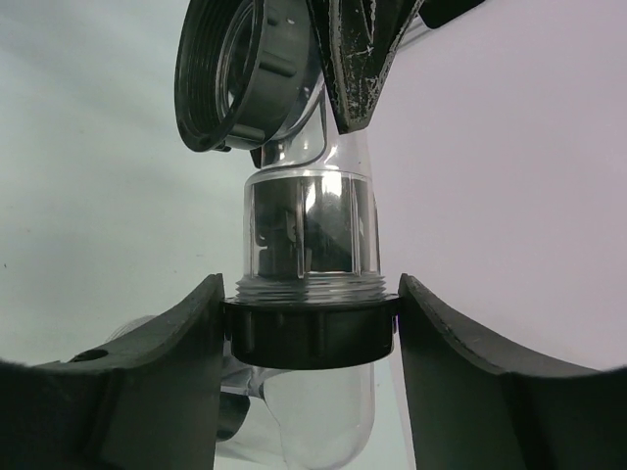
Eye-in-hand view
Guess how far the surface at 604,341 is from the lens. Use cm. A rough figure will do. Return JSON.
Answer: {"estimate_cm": 58}
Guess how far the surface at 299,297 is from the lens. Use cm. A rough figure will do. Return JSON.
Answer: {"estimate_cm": 12}
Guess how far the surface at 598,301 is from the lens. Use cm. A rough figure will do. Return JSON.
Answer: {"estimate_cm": 59}
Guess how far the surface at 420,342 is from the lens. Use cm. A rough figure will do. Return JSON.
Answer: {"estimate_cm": 11}
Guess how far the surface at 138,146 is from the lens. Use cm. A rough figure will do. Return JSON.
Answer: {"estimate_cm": 43}
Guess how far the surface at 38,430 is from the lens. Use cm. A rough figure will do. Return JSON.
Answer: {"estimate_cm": 5}
